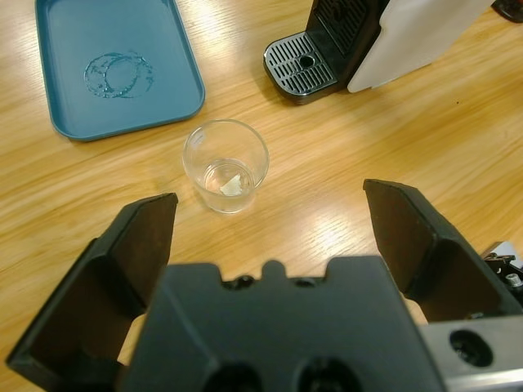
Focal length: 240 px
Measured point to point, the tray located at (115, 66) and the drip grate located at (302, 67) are 228 millimetres apart.
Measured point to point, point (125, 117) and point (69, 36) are 136 millimetres apart.
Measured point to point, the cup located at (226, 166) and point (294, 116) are 113 millimetres apart.
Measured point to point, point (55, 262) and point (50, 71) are 224 millimetres apart.
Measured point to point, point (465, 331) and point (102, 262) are 90 millimetres apart.
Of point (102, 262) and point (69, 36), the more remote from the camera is point (69, 36).
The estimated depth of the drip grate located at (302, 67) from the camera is 304 millimetres.
